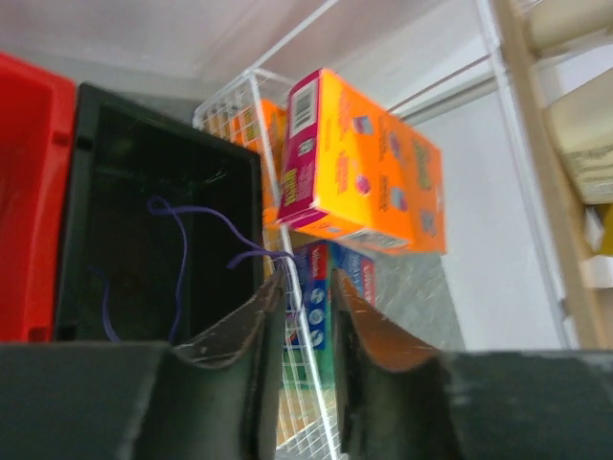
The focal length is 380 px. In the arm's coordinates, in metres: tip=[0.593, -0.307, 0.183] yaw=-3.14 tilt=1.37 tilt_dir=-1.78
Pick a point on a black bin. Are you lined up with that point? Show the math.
Black bin: at (135, 155)
Spot straight below the gripper: (136, 326)
Gap right in the image ≈ -0.035 m
Gap up in the image ≈ 0.101 m
Image right, in the arm's axes = (cos(yaw), sin(yaw)) = (cos(-3.14), sin(-3.14)) = (-1.000, -0.002)
Image up, in the arm's axes = (-sin(yaw), cos(yaw)) = (0.002, -1.000)
Move = gap right * image right + gap up * image up = -0.035 * (-1.000, -0.002) + 0.101 * (0.002, -1.000) = (0.035, -0.101) m
New position = tip + move = (0.593, -0.307) + (0.035, -0.101) = (0.628, -0.408) m
Length of the move = sqrt(0.035^2 + (-0.101)^2) = 0.107 m
Lined up (within 0.02 m)? 0.107 >= 0.02, so no
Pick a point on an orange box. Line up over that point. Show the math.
Orange box: at (362, 184)
Spot straight below the gripper: (136, 326)
Gap right in the image ≈ 0.081 m
Gap up in the image ≈ 0.090 m
Image right, in the arm's axes = (cos(yaw), sin(yaw)) = (cos(-3.14), sin(-3.14)) = (-1.000, -0.002)
Image up, in the arm's axes = (-sin(yaw), cos(yaw)) = (0.002, -1.000)
Move = gap right * image right + gap up * image up = 0.081 * (-1.000, -0.002) + 0.090 * (0.002, -1.000) = (-0.081, -0.090) m
New position = tip + move = (0.593, -0.307) + (-0.081, -0.090) = (0.512, -0.397) m
Length of the move = sqrt((-0.081)^2 + (-0.090)^2) = 0.121 m
Lined up already (within 0.02 m)? 0.121 >= 0.02, so no
